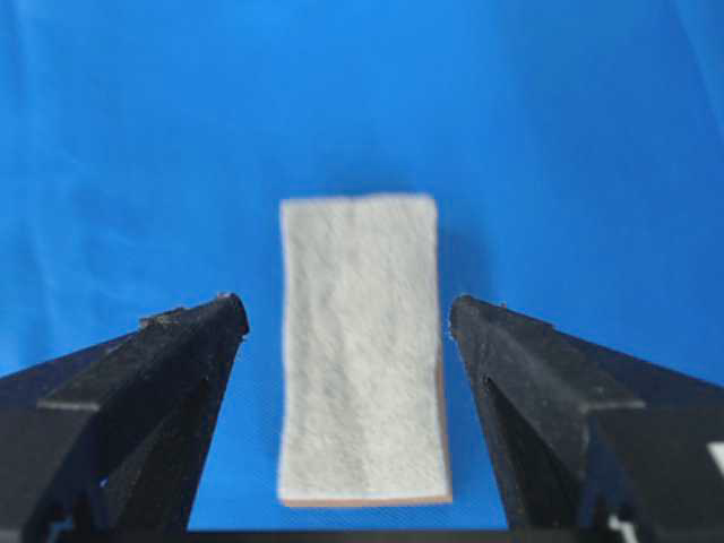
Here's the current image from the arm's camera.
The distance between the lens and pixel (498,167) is 30.4 centimeters.
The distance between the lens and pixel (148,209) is 31.2 centimeters.
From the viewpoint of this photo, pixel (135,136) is 32.4 centimeters away.
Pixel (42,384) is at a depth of 9.1 centimeters.
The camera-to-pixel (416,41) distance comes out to 32.4 centimeters.
